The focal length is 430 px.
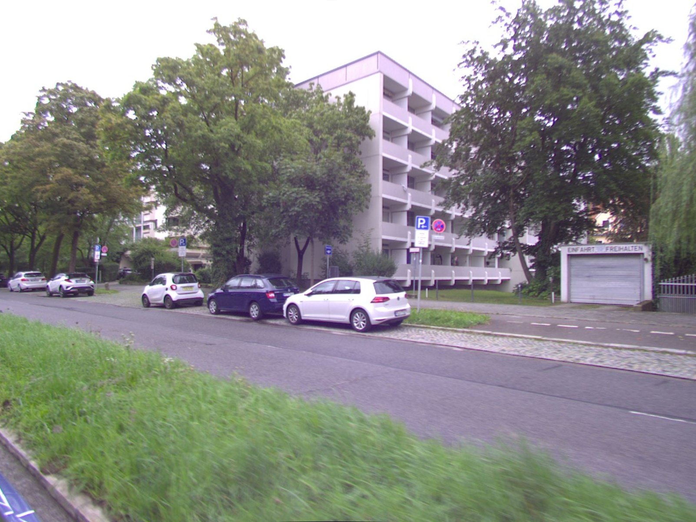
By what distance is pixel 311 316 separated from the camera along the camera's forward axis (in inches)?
502

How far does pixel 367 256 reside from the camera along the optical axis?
26.4 meters

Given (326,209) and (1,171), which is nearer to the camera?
(326,209)

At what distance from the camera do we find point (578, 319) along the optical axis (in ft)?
44.0

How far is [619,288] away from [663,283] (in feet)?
5.26

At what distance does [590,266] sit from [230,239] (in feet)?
55.6

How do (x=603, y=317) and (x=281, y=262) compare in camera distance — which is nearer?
(x=603, y=317)

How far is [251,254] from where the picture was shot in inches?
1366

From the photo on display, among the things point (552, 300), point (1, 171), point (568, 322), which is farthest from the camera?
point (1, 171)

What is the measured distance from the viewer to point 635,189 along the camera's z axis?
19892mm

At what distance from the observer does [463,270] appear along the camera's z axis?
1464 inches

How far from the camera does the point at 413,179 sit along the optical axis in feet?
111

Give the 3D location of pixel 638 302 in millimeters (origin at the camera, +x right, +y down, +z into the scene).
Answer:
(12561, 1757, 19201)

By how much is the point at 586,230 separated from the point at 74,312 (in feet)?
85.8

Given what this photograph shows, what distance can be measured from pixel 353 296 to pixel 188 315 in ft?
25.2

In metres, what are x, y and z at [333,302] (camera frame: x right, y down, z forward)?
(-0.42, 1.15, 12.15)

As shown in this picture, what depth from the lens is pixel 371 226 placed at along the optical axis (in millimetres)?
27955

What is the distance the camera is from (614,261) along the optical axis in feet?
65.0

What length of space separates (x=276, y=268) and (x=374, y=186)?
965 centimetres

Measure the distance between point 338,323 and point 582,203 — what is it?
14557mm

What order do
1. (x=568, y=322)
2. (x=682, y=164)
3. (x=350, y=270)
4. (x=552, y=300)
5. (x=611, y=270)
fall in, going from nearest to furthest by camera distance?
(x=568, y=322)
(x=682, y=164)
(x=611, y=270)
(x=552, y=300)
(x=350, y=270)

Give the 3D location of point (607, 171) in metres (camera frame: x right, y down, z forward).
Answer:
(11.72, -3.96, 20.03)

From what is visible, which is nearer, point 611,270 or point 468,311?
point 468,311
